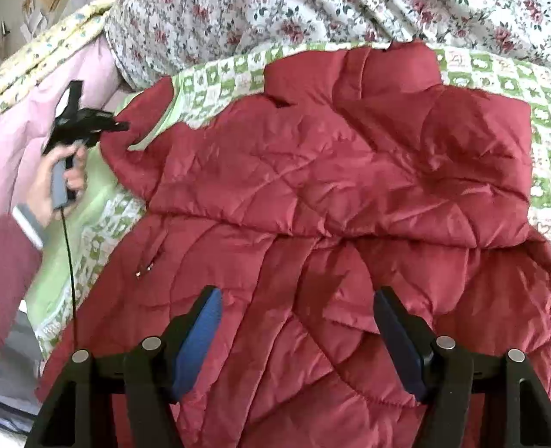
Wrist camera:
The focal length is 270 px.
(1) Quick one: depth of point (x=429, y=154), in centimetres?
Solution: 20.5 centimetres
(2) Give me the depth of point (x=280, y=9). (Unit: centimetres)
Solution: 35.4 centimetres
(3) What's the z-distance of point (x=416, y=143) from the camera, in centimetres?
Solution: 21.0 centimetres
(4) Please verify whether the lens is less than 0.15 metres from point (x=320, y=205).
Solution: No
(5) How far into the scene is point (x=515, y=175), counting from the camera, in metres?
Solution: 0.150 metres
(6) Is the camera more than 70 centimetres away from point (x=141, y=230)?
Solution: No
